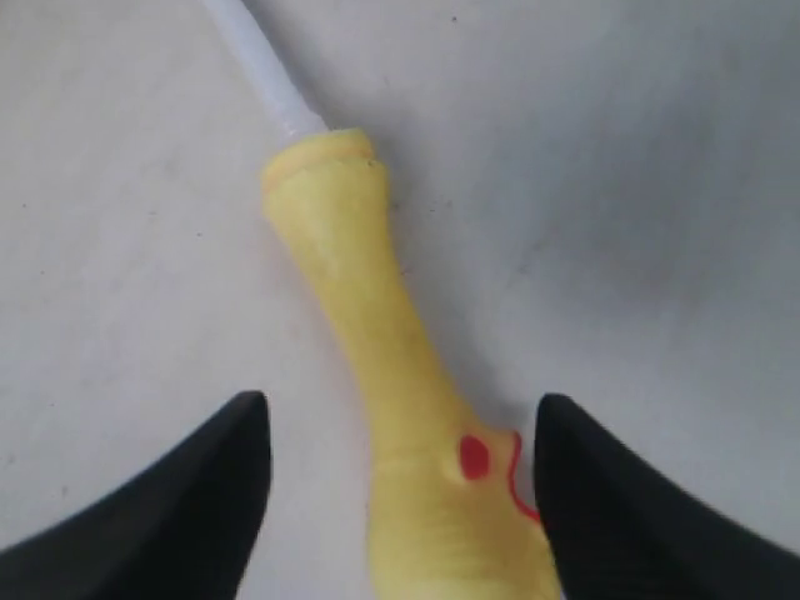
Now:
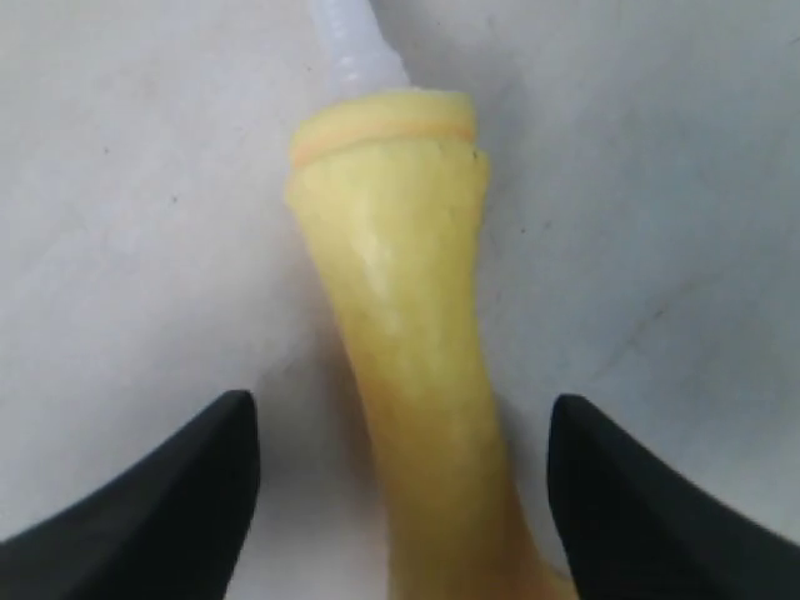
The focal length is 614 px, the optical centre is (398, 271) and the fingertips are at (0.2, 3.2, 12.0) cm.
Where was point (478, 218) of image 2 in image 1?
[384, 202]
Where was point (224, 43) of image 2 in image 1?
[212, 133]
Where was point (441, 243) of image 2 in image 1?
[357, 218]
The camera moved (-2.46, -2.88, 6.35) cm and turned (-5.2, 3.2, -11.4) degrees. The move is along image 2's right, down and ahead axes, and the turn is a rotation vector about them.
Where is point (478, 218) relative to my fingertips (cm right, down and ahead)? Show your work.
In image 1: (384, 202)
Lens distortion: small
Without the rotation = (384, 202) rotated by (5.2, -3.2, 11.4) degrees = (369, 140)
Parallax in x = 369 - 478 = -109 px
Pixels from centre = 369 - 398 = -29 px
Depth = (focal length * move right - pixels from centre * move ahead) / parallax = (614 * (-2.46) - (-29) * 6.35) / (-109) = (-1510.44 - (-184.15)) / (-109) = -1326.29 / (-109) = 12.2 cm
Right of the camera = (x - centre x) * depth / focal length = (478 - 398) * 12.2 / 614 = 1.6 cm
Down from the camera = (y - centre y) * depth / focal length = (218 - 271) * 12.2 / 614 = -1.1 cm
From the fingertips = (right, down, depth) - fingertips = (1.6, -1.1, 12.2) - (0.2, 3.2, 12.0) = (1.4, -4.3, 0.2) cm
Is that point where the fingertips would close? no
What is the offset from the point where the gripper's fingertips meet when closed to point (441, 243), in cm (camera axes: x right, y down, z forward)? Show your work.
In image 1: (357, 218)
Lens distortion: small
Without the rotation = (357, 218) rotated by (5.2, -3.2, 11.4) degrees = (339, 151)
Parallax in x = 339 - 441 = -102 px
Pixels from centre = 339 - 398 = -59 px
Depth = (focal length * move right - pixels from centre * move ahead) / parallax = (614 * (-2.46) - (-59) * 6.35) / (-102) = (-1510.44 - (-374.65)) / (-102) = -1135.79 / (-102) = 11.1 cm
Right of the camera = (x - centre x) * depth / focal length = (441 - 398) * 11.1 / 614 = 0.8 cm
Down from the camera = (y - centre y) * depth / focal length = (243 - 271) * 11.1 / 614 = -0.5 cm
From the fingertips = (right, down, depth) - fingertips = (0.8, -0.5, 11.1) - (0.2, 3.2, 12.0) = (0.6, -3.7, -0.9) cm
Is that point where the fingertips would close? no
